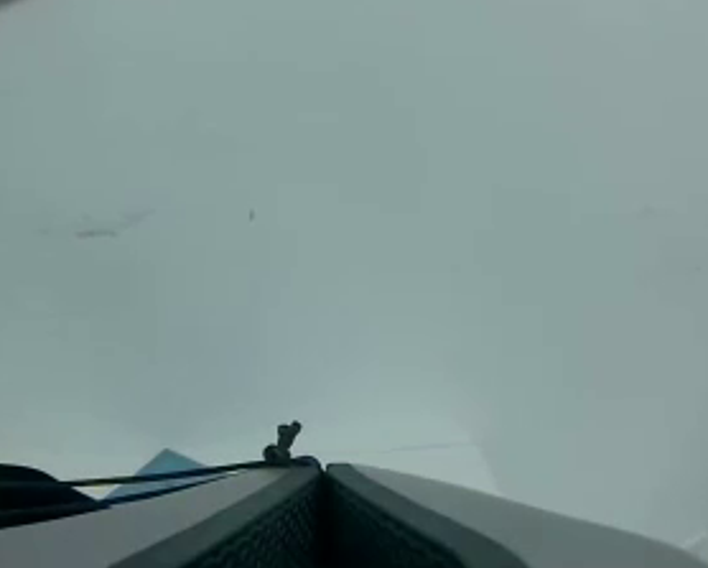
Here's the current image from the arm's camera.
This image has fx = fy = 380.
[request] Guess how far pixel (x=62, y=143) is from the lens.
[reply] approximately 30.7 cm
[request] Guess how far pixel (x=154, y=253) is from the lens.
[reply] approximately 34.4 cm
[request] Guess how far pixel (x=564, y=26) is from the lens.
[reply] approximately 29.9 cm
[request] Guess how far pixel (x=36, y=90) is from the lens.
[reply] approximately 28.9 cm
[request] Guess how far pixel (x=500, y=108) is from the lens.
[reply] approximately 32.0 cm
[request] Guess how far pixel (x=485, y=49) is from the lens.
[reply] approximately 30.4 cm
